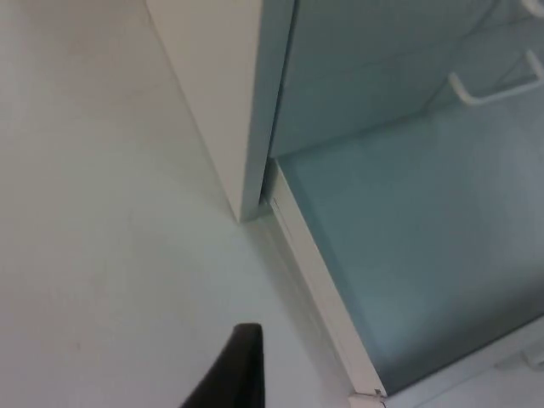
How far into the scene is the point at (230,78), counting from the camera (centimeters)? That's 28.4 cm.
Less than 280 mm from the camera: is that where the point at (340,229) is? Nope
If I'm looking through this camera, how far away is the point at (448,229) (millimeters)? The point at (448,229) sits about 448 mm away.
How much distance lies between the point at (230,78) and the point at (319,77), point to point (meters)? 0.050 m
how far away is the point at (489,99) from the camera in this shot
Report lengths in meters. It's about 0.352 m away.
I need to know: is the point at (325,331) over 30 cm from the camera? Yep
